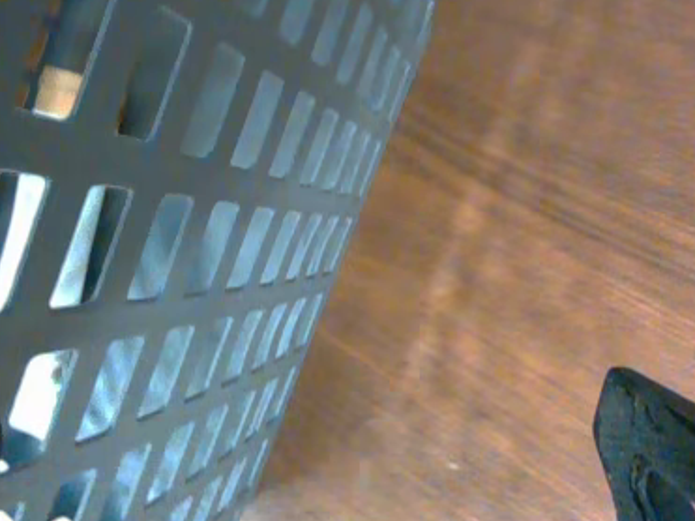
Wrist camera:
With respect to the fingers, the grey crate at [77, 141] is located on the left.
